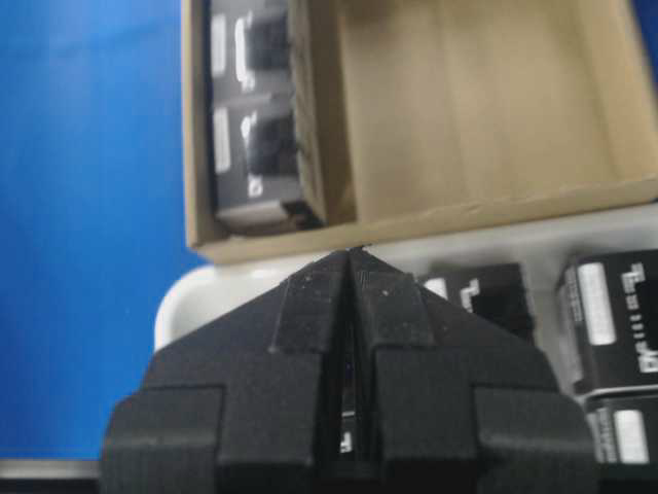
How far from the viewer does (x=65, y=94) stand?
43.3 cm

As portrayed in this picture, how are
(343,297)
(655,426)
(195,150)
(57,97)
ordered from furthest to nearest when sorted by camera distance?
1. (57,97)
2. (195,150)
3. (655,426)
4. (343,297)

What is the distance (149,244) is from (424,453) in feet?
1.115

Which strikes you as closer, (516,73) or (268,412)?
(268,412)

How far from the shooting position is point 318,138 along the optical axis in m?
0.399

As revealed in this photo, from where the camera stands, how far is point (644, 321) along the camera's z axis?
0.278m

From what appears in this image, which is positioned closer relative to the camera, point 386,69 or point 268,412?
point 268,412

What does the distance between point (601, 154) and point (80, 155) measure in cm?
31.0

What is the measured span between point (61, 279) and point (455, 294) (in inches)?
9.40

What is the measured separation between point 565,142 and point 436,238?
110 millimetres

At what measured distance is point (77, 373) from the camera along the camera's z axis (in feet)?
1.251

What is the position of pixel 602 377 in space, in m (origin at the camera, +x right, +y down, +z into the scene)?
(0.115, 0.050, 0.276)

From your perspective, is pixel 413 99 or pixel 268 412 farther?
pixel 413 99

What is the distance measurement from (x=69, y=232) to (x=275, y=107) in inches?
6.13

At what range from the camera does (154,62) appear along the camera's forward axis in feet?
1.410

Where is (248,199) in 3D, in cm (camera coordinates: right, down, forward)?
(-3.8, -2.9, 33.6)

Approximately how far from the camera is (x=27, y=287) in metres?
0.401

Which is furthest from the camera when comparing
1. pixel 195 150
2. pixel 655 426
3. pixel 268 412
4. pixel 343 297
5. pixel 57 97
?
pixel 57 97

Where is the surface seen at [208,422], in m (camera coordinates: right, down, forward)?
(-0.014, 0.020, 0.079)

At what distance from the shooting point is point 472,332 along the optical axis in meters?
0.099

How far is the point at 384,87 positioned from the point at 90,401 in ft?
0.814

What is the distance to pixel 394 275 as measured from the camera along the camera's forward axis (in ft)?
0.430

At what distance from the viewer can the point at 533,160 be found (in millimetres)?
373
